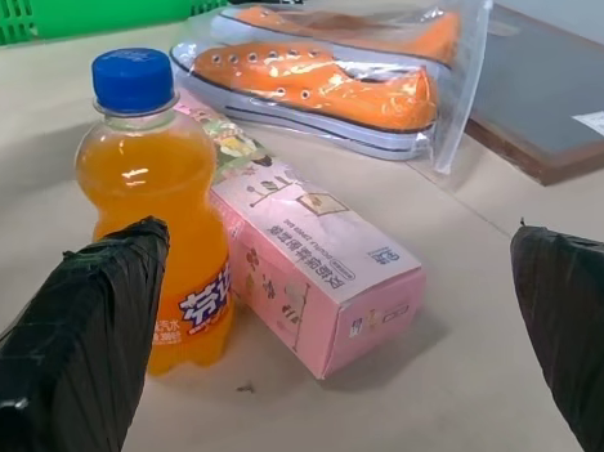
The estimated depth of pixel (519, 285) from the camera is 100 millimeters.
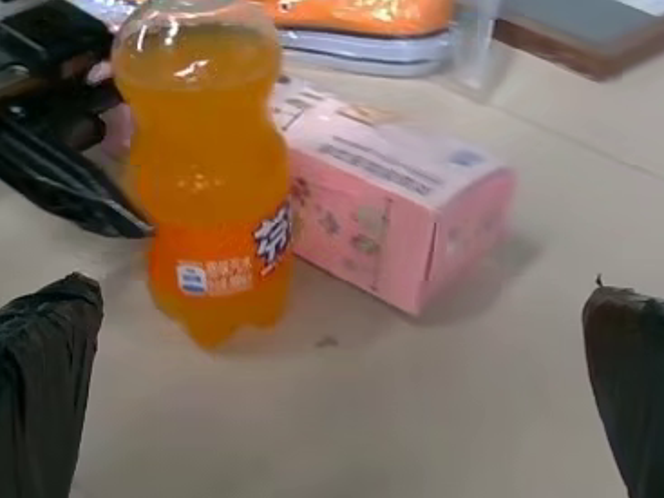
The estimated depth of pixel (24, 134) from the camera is 270 millimeters.
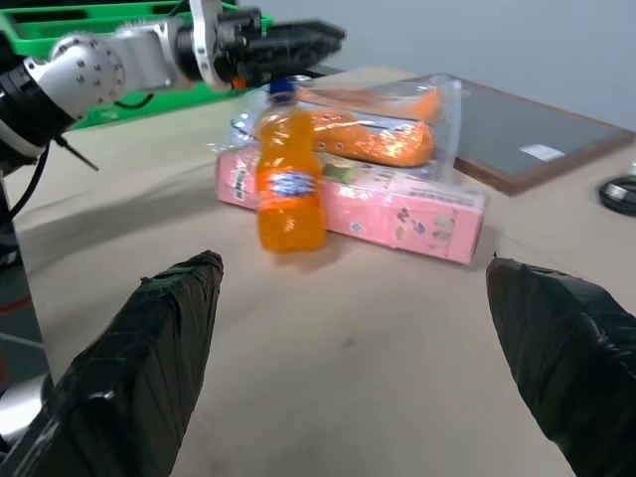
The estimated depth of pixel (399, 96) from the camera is 503 millimeters.
